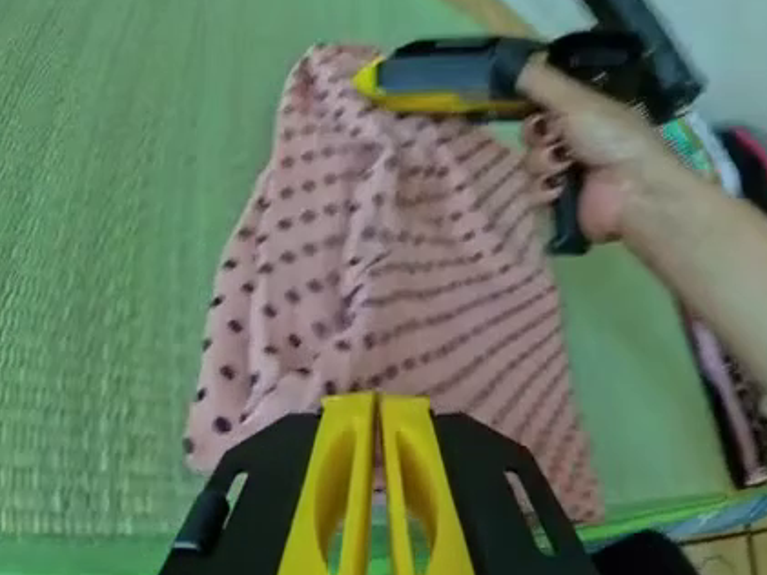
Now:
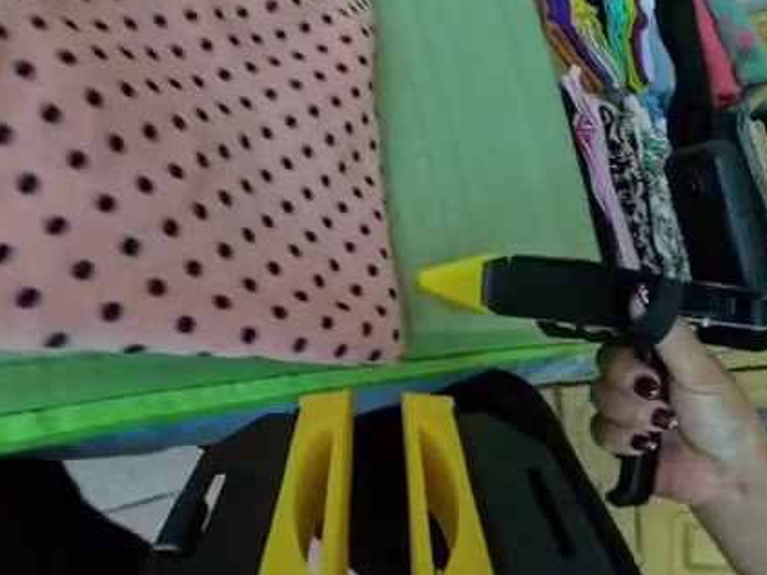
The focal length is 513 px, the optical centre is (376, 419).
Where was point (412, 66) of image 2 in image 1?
[568, 298]
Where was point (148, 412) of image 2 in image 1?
hidden
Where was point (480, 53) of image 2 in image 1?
[608, 269]
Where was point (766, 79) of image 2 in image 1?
out of view
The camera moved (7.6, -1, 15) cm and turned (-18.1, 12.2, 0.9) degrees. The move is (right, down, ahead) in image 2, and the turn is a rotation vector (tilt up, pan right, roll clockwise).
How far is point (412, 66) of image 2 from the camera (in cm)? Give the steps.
Match in image 1: (568, 298)
Lens distortion: too large to triangulate
Depth by eye ~ 42.0 cm
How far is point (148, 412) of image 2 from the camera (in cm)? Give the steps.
Match in image 1: hidden, so can't triangulate
Depth by eye ~ 20.8 cm
